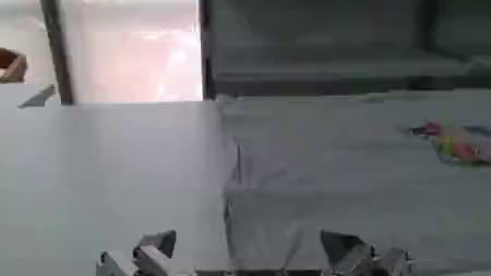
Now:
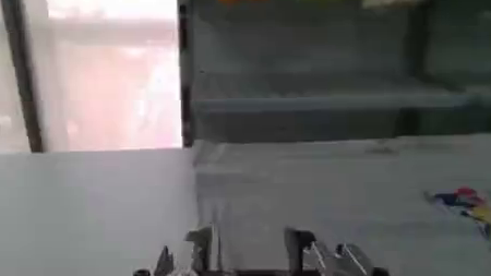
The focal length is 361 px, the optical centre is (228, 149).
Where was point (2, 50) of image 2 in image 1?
[40, 30]
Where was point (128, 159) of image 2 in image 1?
[165, 107]
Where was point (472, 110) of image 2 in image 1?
[476, 79]
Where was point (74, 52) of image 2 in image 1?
[104, 31]
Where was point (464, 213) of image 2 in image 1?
[425, 137]
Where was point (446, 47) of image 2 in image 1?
[455, 19]
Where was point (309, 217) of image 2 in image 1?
[306, 140]
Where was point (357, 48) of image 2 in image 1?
[368, 22]
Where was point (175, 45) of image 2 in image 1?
[196, 22]
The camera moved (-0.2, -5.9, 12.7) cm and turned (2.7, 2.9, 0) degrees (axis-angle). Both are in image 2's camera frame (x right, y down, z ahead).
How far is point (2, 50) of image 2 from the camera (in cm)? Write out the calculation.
Match in image 1: (40, 30)
Lens distortion: small
Without the rotation = (40, 30) rotated by (-2.7, -2.9, 0) degrees = (19, 46)
Parallax in x = 19 - 2 = 17 px
Pixels from centre = 19 - 228 = -209 px
Depth = (focal length · move right - pixels from centre · move ahead) / parallax = (361 · (-0.2) - (-209) · 12.7) / 17 = (-72.2 - (-2654.3)) / 17 = 2582.1 / 17 = 151.9 cm
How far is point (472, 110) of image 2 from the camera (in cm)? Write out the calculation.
Match in image 1: (476, 79)
Lens distortion: small
Without the rotation = (476, 79) rotated by (-2.7, -2.9, 0) degrees = (448, 98)
Parallax in x = 448 - 472 = -24 px
Pixels from centre = 448 - 228 = 220 px
Depth = (focal length · move right - pixels from centre · move ahead) / parallax = (361 · (-0.2) - 220 · 12.7) / (-24) = (-72.2 - 2794) / (-24) = -2866.2 / (-24) = 119.4 cm
